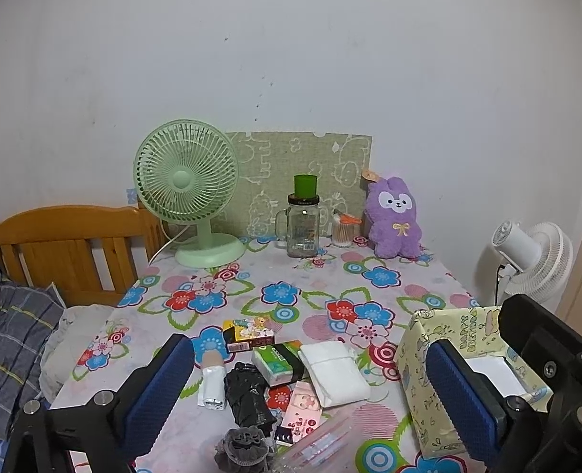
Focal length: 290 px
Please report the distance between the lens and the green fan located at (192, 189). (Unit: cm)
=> 53.5 centimeters
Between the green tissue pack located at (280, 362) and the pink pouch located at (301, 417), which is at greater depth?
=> The green tissue pack
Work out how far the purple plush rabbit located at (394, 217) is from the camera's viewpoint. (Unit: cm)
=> 68.0 centimeters
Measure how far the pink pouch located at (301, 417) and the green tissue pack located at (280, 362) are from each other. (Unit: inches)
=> 2.9 inches
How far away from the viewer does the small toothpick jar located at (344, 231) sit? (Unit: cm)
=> 73.4 centimeters
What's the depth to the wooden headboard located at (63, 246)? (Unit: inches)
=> 30.0 inches
